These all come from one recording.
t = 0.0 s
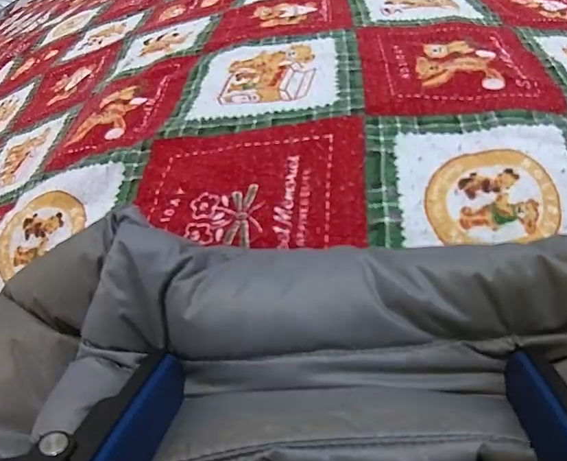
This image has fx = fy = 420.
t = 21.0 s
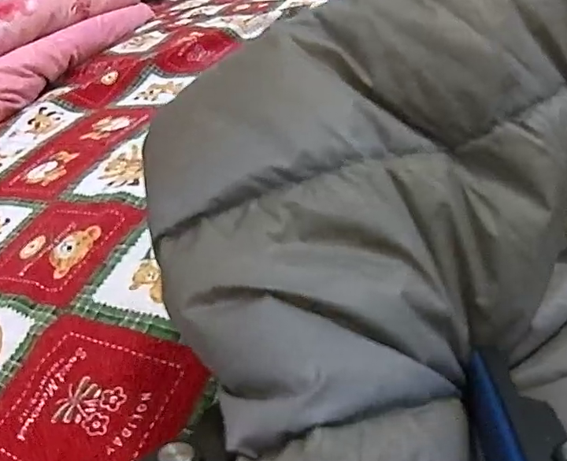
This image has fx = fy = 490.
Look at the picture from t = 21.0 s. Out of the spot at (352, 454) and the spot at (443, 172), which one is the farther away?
The spot at (443, 172).
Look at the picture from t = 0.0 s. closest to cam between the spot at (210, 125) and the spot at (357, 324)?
The spot at (357, 324).
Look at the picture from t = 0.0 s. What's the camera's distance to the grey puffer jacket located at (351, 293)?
About 9.8cm.
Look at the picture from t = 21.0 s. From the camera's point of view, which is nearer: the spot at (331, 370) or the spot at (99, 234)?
The spot at (331, 370).
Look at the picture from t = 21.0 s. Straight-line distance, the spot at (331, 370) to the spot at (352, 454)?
About 1.6cm.
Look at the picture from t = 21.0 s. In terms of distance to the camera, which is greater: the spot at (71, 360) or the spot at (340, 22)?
The spot at (71, 360).
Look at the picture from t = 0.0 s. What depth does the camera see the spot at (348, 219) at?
About 13.7cm.
